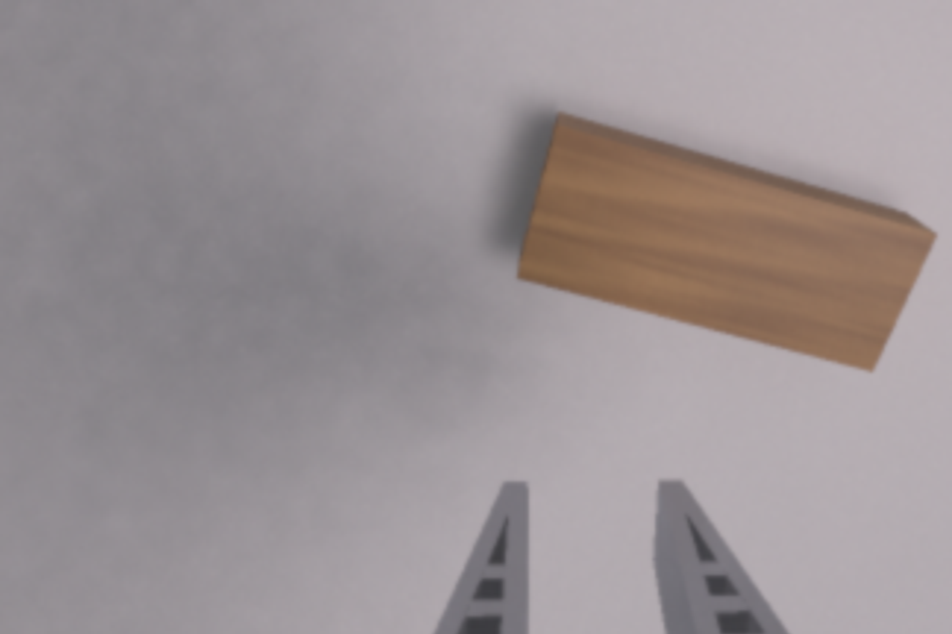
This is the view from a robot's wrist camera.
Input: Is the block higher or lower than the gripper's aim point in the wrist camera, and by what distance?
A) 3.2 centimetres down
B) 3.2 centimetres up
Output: B
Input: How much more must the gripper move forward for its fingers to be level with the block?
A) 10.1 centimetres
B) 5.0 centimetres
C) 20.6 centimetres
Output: B
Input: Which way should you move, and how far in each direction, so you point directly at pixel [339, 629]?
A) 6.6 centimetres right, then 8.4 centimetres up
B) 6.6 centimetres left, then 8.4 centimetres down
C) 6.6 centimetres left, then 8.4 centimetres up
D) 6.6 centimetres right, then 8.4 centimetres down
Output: B
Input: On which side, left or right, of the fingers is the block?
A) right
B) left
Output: A
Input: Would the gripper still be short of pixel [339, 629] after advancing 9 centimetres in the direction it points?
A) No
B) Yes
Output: A
